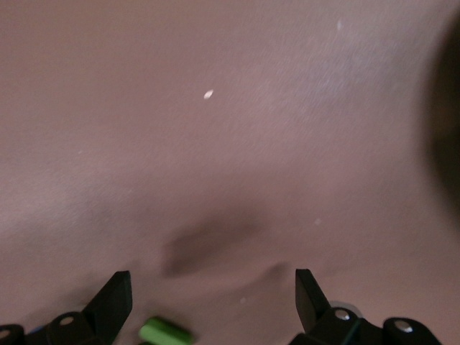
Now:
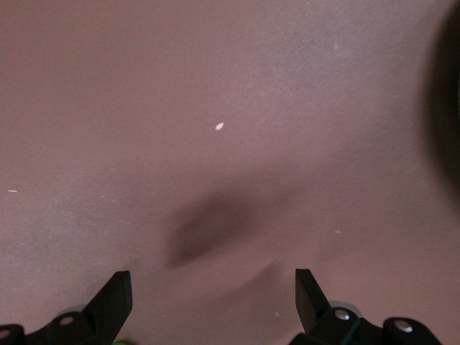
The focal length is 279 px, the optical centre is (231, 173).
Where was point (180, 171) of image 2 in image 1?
[161, 135]
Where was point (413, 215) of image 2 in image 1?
[399, 215]
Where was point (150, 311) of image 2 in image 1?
hidden
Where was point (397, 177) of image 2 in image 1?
[387, 172]
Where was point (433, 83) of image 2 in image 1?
[437, 77]
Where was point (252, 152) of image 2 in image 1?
[238, 126]
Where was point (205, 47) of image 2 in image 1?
[205, 10]
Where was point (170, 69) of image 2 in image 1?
[166, 29]
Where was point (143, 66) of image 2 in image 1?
[138, 22]
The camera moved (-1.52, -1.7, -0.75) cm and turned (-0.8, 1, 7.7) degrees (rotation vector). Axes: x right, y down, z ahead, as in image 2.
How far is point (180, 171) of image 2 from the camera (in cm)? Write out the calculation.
Match in image 1: (161, 135)
Lens distortion: small
Corrected for the turn = (161, 135) rotated by (0.8, -1, -7.7) degrees = (151, 141)
Parallax in y = 141 - 171 = -30 px
Pixels from centre = 141 - 173 = -32 px
Depth = (focal length * move down - pixels from centre * move ahead) / parallax = (279 * (-1.7) - (-32) * (-0.75)) / (-30) = (-474.3 - 24) / (-30) = -498.3 / (-30) = 16.6 cm
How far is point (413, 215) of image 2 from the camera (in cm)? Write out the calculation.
Match in image 1: (399, 215)
Lens distortion: small
Corrected for the turn = (399, 215) rotated by (0.8, -1, -7.7) degrees = (396, 188)
Parallax in y = 188 - 215 = -27 px
Pixels from centre = 188 - 173 = 15 px
Depth = (focal length * move down - pixels from centre * move ahead) / parallax = (279 * (-1.7) - 15 * (-0.75)) / (-27) = (-474.3 - (-11.25)) / (-27) = -463.05 / (-27) = 17.2 cm
